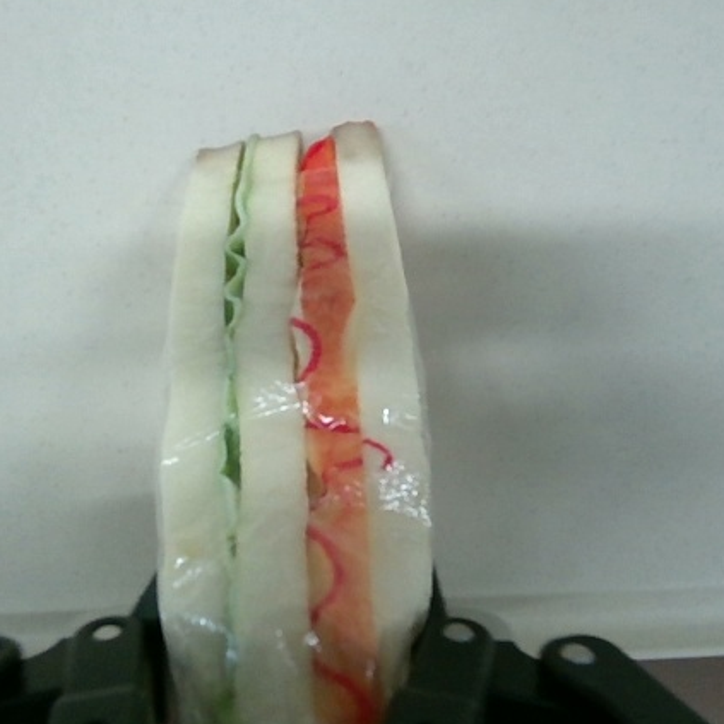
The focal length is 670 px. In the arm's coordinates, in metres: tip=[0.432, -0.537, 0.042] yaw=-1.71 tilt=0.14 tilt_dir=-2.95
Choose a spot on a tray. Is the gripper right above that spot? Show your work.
Tray: at (658, 199)
Where the gripper would land: (306, 494)
Error right in the image ≈ 0.097 m
Error up in the image ≈ 0.086 m
Image right, in the arm's axes = (cos(yaw), sin(yaw)) = (cos(-1.71), sin(-1.71)) = (-0.139, -0.990)
Image up, in the arm's axes = (-sin(yaw), cos(yaw)) = (0.990, -0.139)
Move = error right × image right + error up × image up = 0.097 × (-0.139, -0.990) + 0.086 × (0.990, -0.139) = (0.072, -0.108) m
New position = tip + move = (0.432, -0.537) + (0.072, -0.108) = (0.504, -0.645) m
Length of the move = √(0.072² + (-0.108)²) = 0.130 m
Lined up (within 0.02 m)? 0.130 ≥ 0.02, so no
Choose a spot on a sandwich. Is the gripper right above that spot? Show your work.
Sandwich: at (296, 456)
Where the gripper would land: (306, 494)
Error right in the image ≈ 0.001 m
Error up in the image ≈ 0.047 m
Image right, in the arm's axes = (cos(yaw), sin(yaw)) = (cos(-1.71), sin(-1.71)) = (-0.139, -0.990)
Image up, in the arm's axes = (-sin(yaw), cos(yaw)) = (0.990, -0.139)
Move = error right × image right + error up × image up = 0.001 × (-0.139, -0.990) + 0.047 × (0.990, -0.139) = (0.046, -0.008) m
New position = tip + move = (0.432, -0.537) + (0.046, -0.008) = (0.478, -0.545) m
Length of the move = √(0.046² + (-0.008)²) = 0.047 m
Lined up (within 0.02 m)? 0.047 ≥ 0.02, so no
